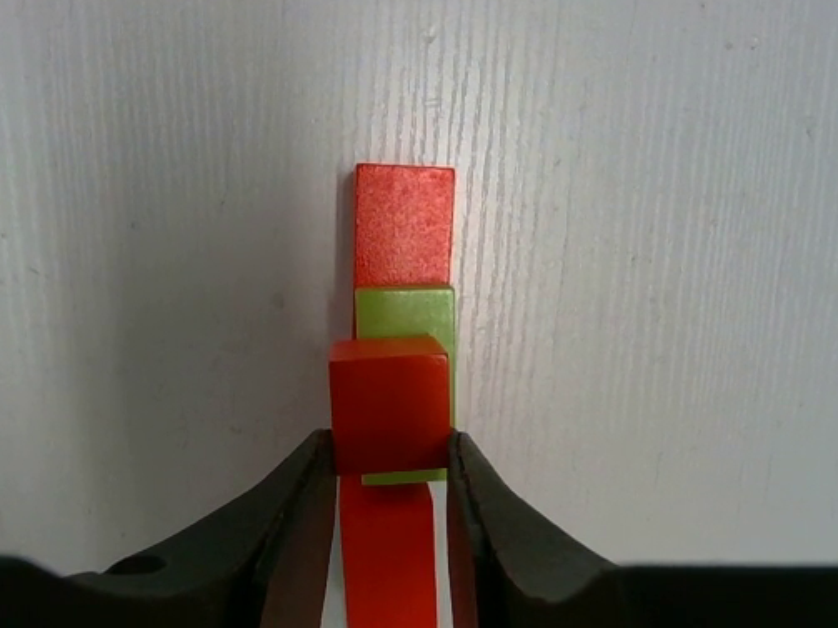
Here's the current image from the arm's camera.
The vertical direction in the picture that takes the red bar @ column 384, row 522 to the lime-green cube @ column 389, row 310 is up.
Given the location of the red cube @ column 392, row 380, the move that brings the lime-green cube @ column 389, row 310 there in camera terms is 2 mm right, 17 mm down and 20 mm back.
